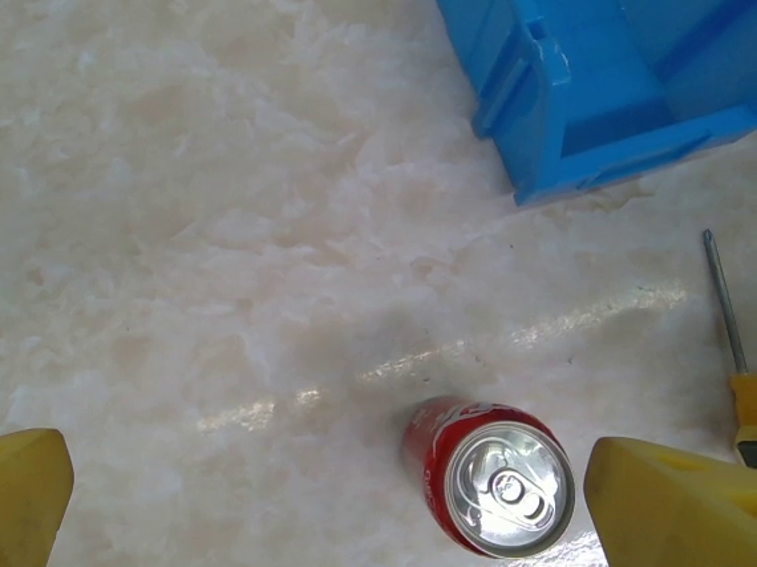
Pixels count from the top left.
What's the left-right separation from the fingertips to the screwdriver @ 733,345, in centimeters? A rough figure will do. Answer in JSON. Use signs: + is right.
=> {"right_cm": 26}
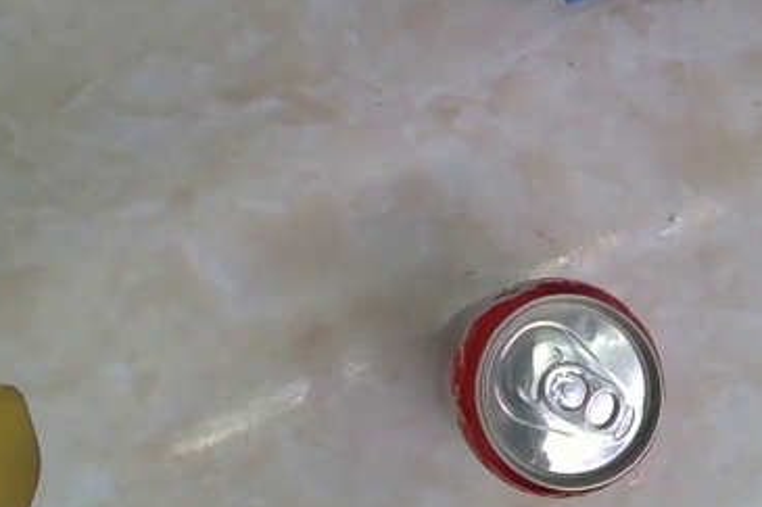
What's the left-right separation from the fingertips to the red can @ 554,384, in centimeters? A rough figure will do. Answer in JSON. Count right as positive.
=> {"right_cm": 3}
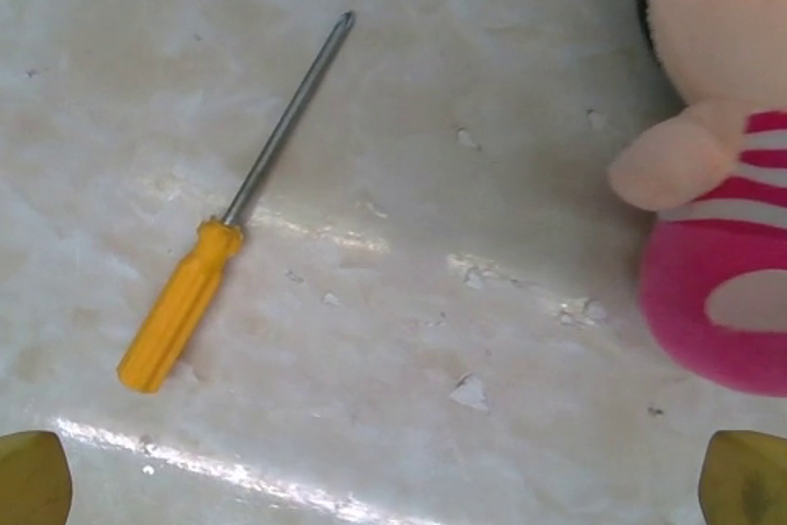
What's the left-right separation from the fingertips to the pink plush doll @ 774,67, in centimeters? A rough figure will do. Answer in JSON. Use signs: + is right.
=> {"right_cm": 11}
